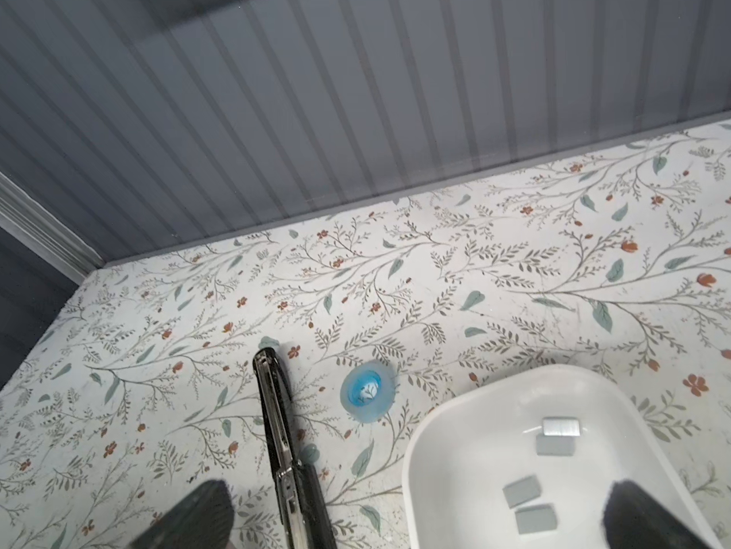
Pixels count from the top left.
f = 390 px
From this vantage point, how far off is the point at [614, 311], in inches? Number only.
13.4
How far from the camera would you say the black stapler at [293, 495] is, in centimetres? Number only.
33.4
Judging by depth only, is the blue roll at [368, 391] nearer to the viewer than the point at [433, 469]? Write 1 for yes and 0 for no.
0
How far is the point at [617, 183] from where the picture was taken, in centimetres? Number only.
43.8
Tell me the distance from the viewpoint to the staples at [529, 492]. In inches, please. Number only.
10.9
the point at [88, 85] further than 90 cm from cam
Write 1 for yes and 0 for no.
0
